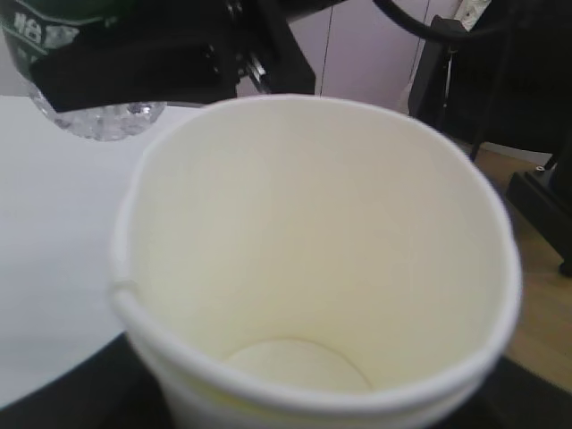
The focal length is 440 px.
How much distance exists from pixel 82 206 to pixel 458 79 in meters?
1.39

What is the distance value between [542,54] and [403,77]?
48.1 centimetres

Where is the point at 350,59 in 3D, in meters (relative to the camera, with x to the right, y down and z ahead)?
(0.242, -0.526, 1.650)

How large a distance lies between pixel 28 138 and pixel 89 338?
252 millimetres

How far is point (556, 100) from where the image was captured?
144.5 centimetres

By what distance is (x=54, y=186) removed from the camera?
0.34 m

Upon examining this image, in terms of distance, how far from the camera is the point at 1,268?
262 millimetres

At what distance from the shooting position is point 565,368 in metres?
1.07

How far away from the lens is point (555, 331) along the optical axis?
1.17 m

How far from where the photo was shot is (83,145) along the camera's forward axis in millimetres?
399

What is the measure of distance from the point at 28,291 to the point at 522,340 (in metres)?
1.19

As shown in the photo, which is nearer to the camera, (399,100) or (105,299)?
(105,299)

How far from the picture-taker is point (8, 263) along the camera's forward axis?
0.27m

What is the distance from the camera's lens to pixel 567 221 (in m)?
0.29

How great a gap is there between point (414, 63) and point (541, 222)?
4.981ft

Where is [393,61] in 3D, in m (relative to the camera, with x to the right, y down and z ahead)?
(0.410, -0.528, 1.682)

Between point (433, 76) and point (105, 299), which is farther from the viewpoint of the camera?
point (433, 76)

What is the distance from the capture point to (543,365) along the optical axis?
1067mm

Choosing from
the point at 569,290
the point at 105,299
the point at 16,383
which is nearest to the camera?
the point at 16,383

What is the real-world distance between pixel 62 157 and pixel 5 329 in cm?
18.8

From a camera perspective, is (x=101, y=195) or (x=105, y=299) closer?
(x=105, y=299)

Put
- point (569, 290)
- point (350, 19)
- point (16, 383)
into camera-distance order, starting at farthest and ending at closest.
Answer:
point (350, 19) → point (569, 290) → point (16, 383)

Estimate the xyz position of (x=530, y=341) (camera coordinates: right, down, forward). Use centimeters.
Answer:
(62.0, 36.0, 112.6)
